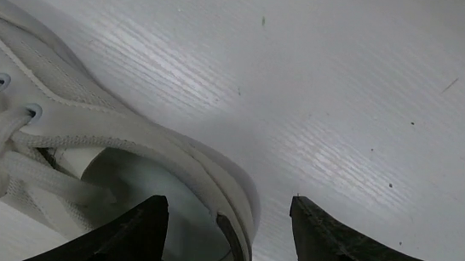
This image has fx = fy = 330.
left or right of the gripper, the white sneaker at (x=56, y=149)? left
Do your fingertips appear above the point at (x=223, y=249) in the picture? yes
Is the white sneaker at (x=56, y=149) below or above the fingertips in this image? above
